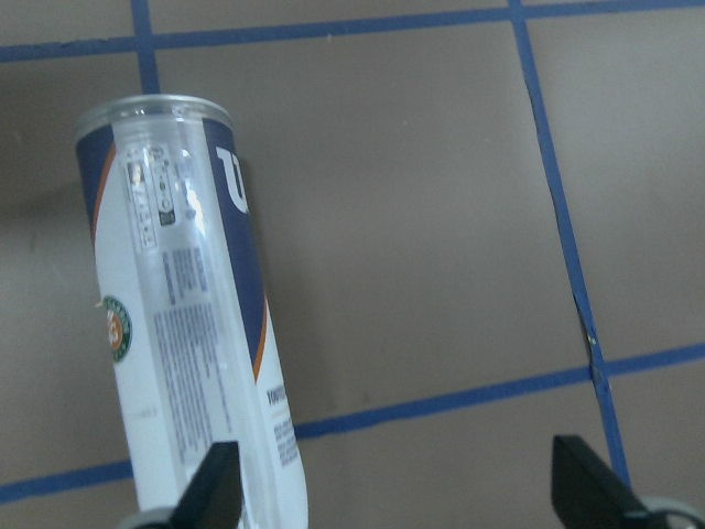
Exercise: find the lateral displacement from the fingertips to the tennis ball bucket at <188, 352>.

left: 8.1 centimetres

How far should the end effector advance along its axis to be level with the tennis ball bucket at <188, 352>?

5.3 centimetres

